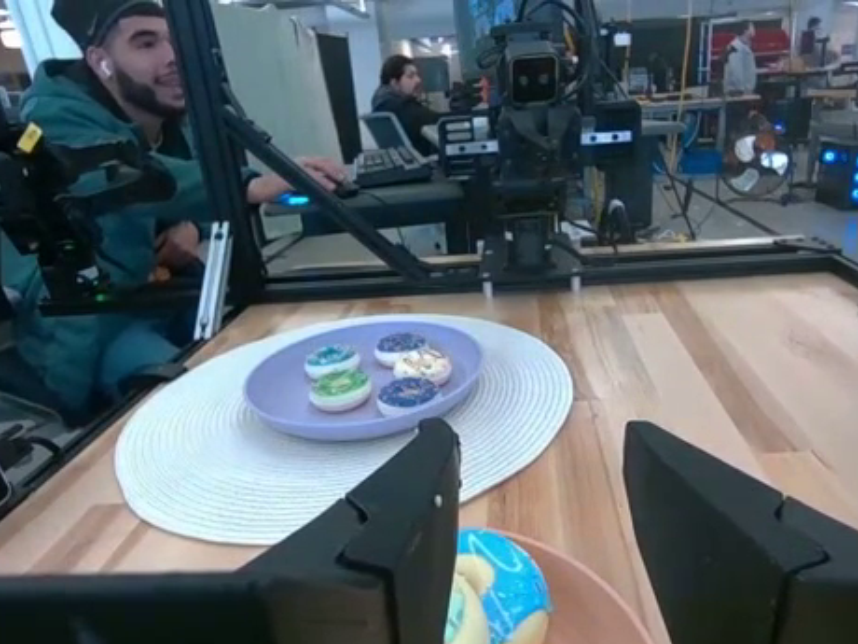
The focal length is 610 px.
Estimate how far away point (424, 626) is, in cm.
7.5
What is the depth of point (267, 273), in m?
0.80
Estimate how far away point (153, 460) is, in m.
0.43
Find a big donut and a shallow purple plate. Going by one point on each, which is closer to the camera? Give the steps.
Big donut: at (497, 568), depth ≈ 27.0 cm
Shallow purple plate: at (273, 391), depth ≈ 49.6 cm
Compare the depths: 27.0 < 49.6
Closer: big donut
